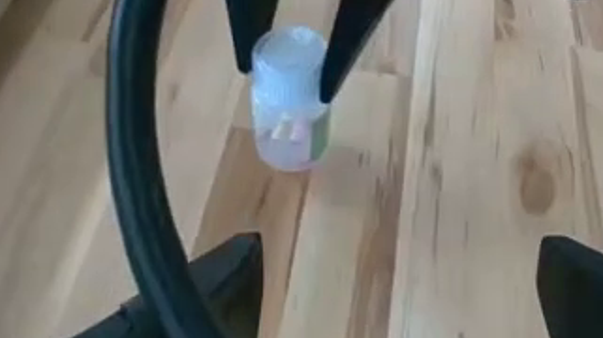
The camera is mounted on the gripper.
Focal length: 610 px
Input: Measure the width of the whitish medicine bottle from the image. Round it.
Output: 3 centimetres.
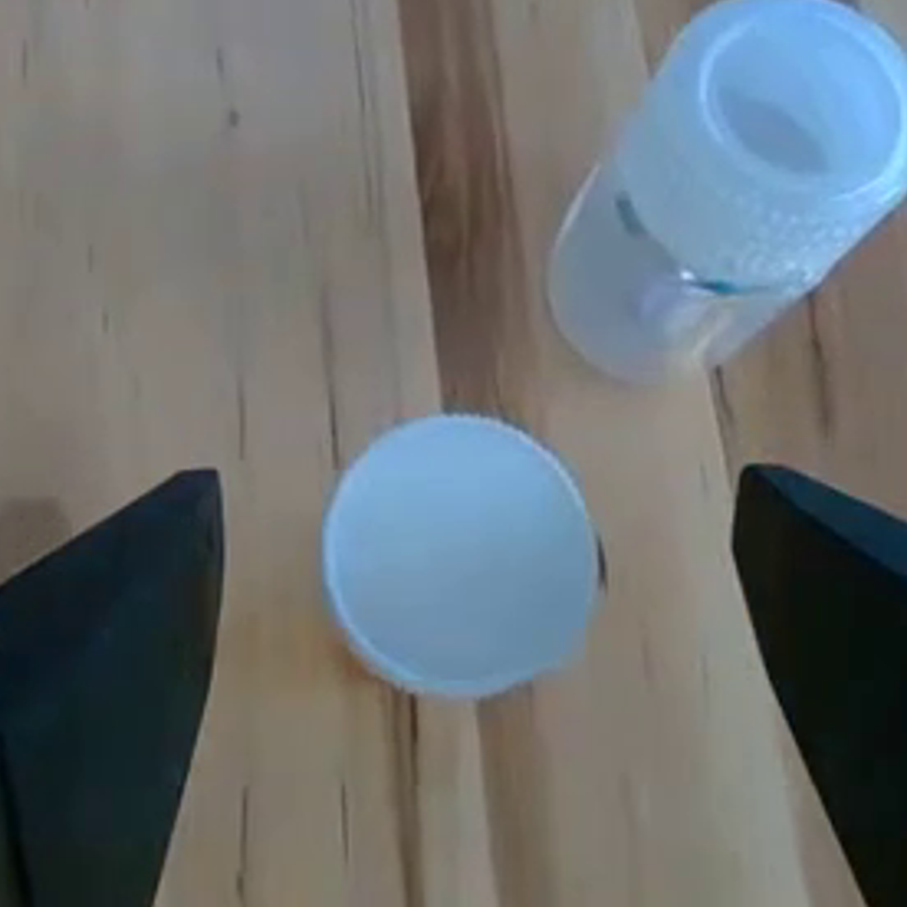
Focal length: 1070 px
Input: Measure the width of the upright bottle from the image. Round it.
Output: 3 centimetres.
